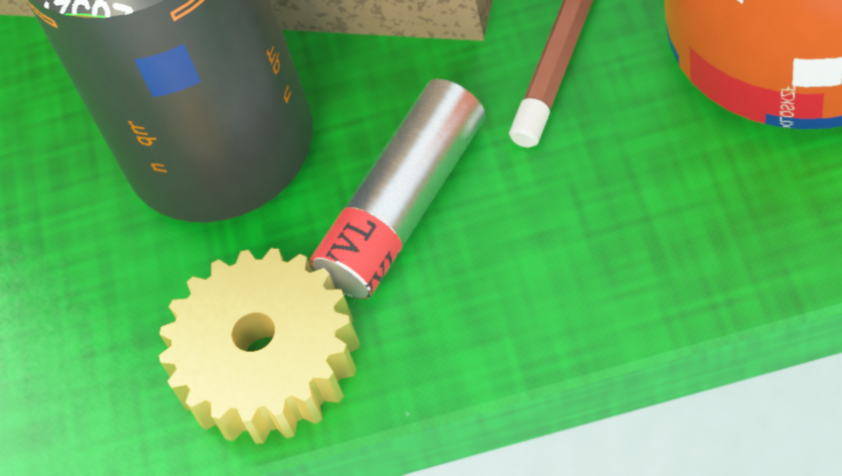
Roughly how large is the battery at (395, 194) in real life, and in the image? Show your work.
Physical span ≈ 7.2 cm
Endpoints: (335, 285), (466, 89)
Span in pixels = sqrt((466 - 335)^2 + (285 - 89)^2) = 236 px
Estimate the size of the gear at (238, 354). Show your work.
Physical span ≈ 5.6 cm
Endpoints: (168, 382), (348, 311)
Span in pixels = sqrt((348 - 168)^2 + (382 - 311)^2) = 193 px
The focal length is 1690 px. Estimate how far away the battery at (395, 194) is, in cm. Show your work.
Distance = focal length * physical span / span in pixels = 1690 * 7.2 / 236 = 51.6 cm
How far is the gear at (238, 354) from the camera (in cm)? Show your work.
Distance = focal length * physical span / span in pixels = 1690 * 5.6 / 193 = 49.0 cm
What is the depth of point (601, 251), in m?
0.50
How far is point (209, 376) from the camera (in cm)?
48.2
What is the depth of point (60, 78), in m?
0.57
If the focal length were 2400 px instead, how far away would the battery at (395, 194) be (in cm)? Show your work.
Distance = focal length * physical span / span in pixels = 2400 * 7.2 / 236 = 73.2 cm
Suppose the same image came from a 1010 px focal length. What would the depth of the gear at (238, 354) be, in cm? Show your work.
Distance = focal length * physical span / span in pixels = 1010 * 5.6 / 193 = 29.3 cm
